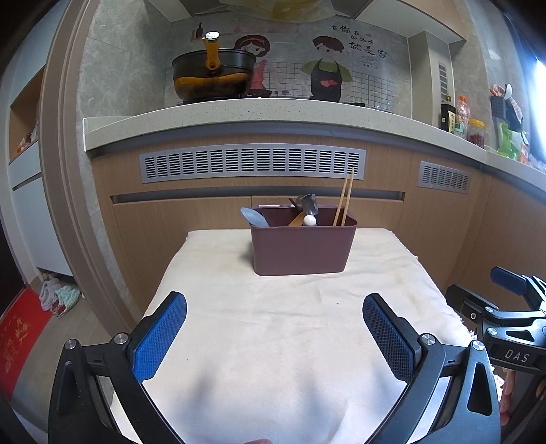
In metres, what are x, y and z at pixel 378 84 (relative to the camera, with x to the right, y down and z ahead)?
(0.557, -0.775, 0.815)

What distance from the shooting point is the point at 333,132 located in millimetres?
445

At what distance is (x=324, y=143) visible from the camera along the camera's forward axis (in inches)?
17.98

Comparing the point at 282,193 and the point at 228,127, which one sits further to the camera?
the point at 282,193

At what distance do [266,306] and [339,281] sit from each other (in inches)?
5.59

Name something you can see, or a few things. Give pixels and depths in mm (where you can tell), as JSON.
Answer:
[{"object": "cream cloth", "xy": [273, 341], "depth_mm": 251}, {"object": "pale blue spoon", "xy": [253, 216], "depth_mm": 331}, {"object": "brown caddy", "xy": [303, 247], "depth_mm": 350}, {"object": "white-knobbed handle", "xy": [310, 220], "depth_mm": 335}, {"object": "chopsticks", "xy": [348, 199]}]

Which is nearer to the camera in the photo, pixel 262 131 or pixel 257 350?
pixel 257 350

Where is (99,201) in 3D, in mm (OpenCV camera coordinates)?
(-544, -89, 486)

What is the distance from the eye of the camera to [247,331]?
0.27m

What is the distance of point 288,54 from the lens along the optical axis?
75.8 centimetres

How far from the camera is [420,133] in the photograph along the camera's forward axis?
0.41 m

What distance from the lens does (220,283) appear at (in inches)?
13.96

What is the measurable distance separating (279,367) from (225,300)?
0.468ft

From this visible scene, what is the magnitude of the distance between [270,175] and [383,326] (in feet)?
1.45

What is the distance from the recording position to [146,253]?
0.57 metres

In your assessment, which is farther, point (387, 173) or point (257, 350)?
point (387, 173)

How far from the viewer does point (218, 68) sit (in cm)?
46.7

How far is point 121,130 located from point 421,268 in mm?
786
